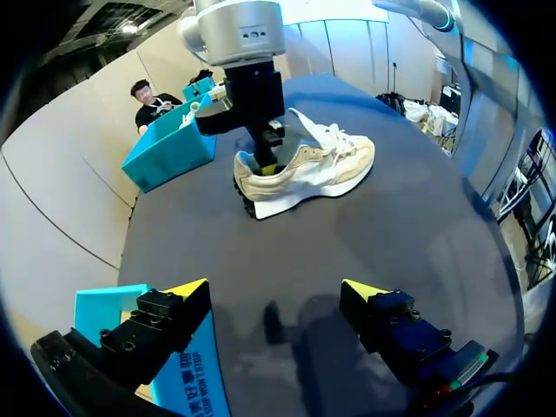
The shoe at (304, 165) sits 27 centimetres from the camera.
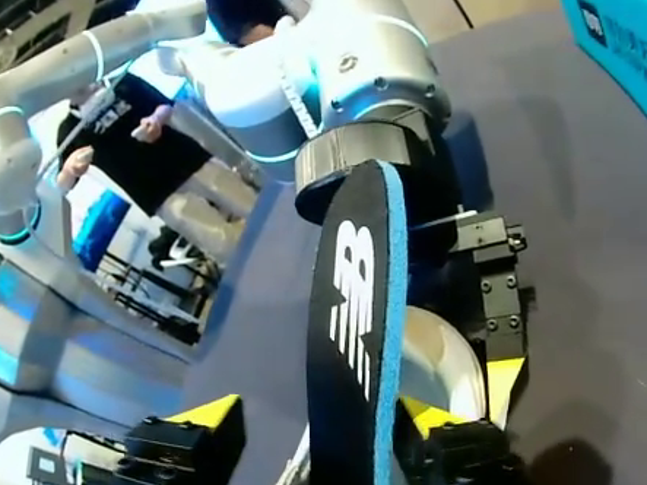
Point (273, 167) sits 34 centimetres from the camera.
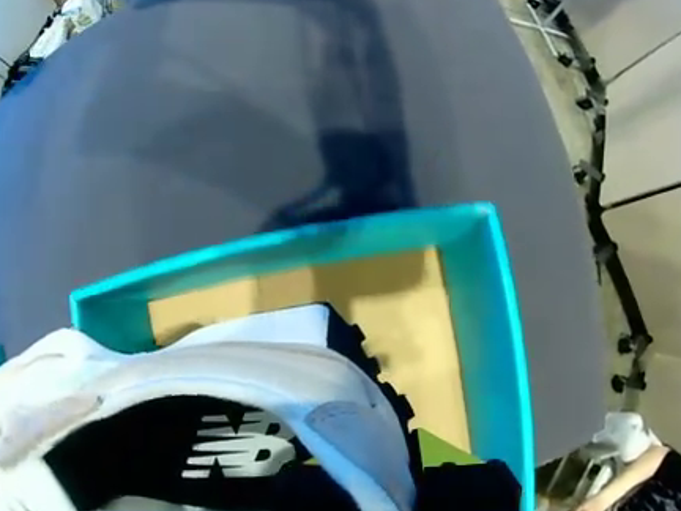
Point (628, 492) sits 51 centimetres from the camera.
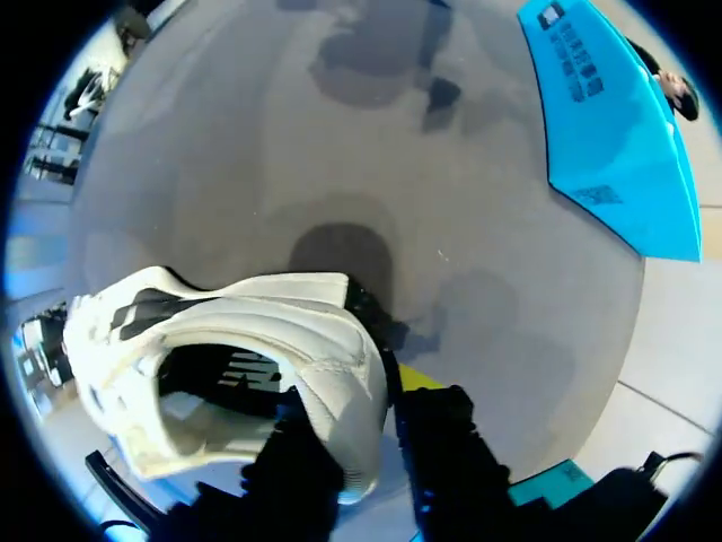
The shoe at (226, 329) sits 8 centimetres from the camera.
